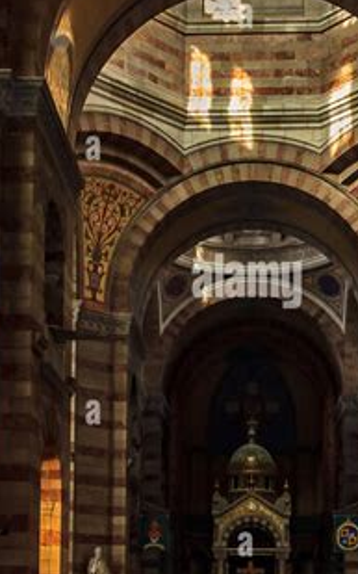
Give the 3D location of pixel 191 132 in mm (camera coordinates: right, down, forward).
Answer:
(346, -4059, 42549)

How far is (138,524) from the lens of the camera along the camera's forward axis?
4883 cm

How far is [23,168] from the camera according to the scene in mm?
24787

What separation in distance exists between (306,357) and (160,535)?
15.2 m

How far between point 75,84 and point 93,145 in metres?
8.62

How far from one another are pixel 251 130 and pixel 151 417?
16.2m

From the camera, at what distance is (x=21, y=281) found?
80.4 feet

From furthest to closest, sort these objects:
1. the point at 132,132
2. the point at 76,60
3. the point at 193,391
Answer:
the point at 193,391
the point at 132,132
the point at 76,60

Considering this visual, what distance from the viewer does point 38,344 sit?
2530 cm

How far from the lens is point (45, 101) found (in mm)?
25366

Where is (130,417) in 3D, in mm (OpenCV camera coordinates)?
(-1353, 3646, 45143)

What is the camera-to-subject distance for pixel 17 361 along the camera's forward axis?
24.4 metres

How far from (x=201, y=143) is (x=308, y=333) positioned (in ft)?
71.1

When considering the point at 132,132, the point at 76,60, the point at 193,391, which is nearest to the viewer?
the point at 76,60

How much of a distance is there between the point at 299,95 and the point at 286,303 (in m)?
15.6

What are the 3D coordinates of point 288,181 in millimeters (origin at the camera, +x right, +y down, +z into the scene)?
(2888, -2789, 42409)

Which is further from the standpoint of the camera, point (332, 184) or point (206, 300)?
point (206, 300)

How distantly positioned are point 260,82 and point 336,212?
4.10m

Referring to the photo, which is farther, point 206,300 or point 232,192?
point 206,300

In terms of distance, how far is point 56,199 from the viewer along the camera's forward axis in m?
28.4

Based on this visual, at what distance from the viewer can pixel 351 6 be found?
1256 inches

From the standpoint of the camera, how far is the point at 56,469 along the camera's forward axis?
95.1ft

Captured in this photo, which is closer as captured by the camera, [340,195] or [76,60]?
[76,60]
